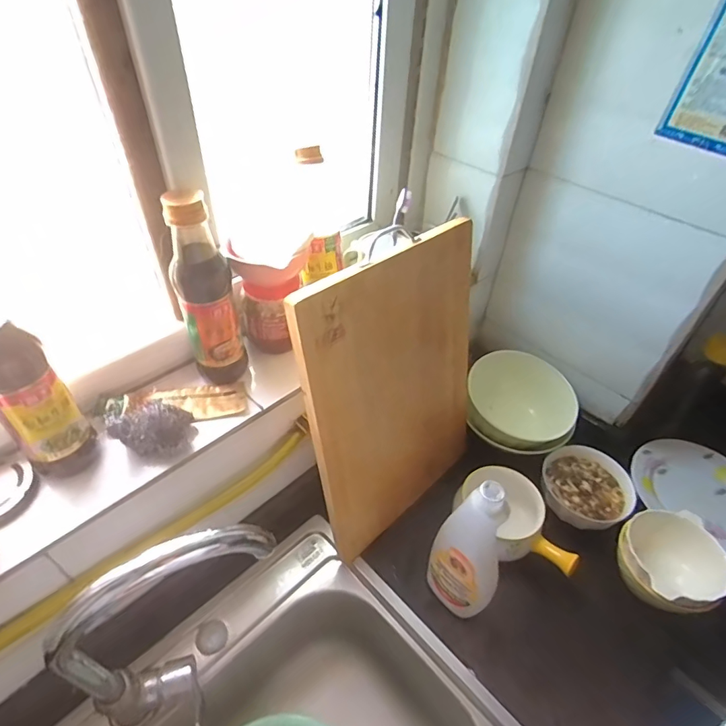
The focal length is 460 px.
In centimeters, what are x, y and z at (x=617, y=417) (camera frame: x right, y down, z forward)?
(47.6, 10.2, 85.7)

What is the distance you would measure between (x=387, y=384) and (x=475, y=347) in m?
0.417

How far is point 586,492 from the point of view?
2.446 ft

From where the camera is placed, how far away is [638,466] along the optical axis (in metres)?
0.856

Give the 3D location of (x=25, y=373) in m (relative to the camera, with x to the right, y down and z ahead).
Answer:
(-0.302, 0.009, 0.411)

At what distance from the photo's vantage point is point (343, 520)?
632mm

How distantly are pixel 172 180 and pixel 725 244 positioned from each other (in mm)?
688

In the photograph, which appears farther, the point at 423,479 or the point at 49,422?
the point at 423,479

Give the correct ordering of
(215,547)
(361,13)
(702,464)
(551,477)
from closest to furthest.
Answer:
(215,547)
(361,13)
(551,477)
(702,464)

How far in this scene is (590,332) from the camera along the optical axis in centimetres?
82.6

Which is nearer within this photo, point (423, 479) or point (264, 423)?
point (264, 423)

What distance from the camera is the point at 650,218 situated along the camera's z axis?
65.6cm

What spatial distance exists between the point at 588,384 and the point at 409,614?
0.520 meters

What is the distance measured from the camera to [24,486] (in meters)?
0.465

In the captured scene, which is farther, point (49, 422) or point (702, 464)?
point (702, 464)

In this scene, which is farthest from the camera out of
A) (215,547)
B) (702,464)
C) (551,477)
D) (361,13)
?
(702,464)

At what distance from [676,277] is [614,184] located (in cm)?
17.8

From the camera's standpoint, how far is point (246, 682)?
2.604 ft

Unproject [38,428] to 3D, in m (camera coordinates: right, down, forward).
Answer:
(-0.305, 0.062, 0.431)

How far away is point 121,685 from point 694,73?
0.922 metres

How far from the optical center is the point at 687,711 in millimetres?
645

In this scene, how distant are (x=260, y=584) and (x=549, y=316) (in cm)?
68.3

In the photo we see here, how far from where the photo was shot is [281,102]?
27.89 inches
